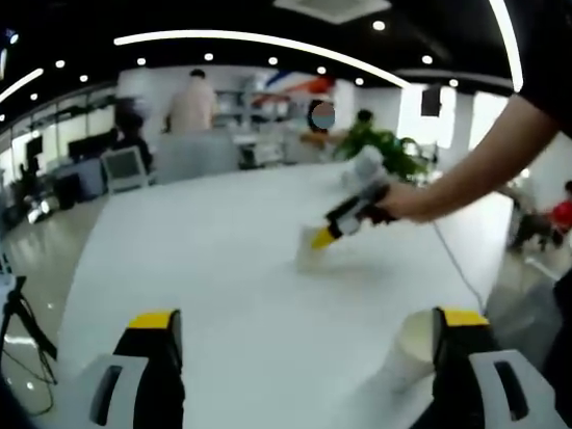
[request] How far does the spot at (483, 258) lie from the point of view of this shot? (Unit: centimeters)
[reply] It's roughly 44.4 cm from the lens.
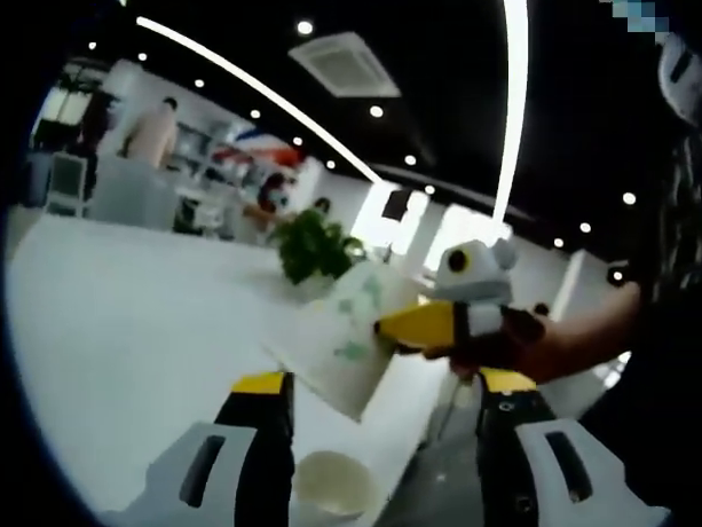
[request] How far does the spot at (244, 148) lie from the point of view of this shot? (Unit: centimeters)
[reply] It's roughly 458.6 cm from the lens.
